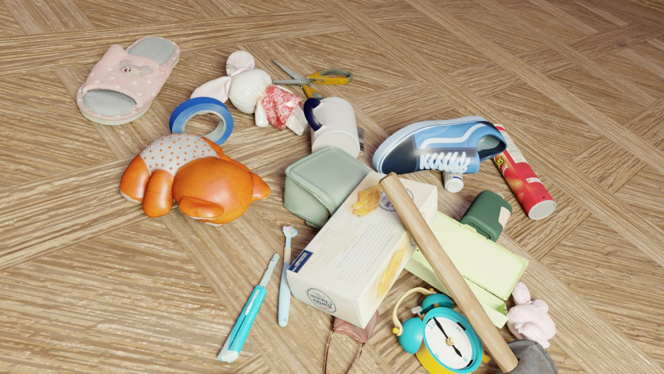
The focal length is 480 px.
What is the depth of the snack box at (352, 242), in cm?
60.8
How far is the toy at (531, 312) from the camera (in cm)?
65.1
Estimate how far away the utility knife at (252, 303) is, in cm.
56.8
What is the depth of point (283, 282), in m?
0.601
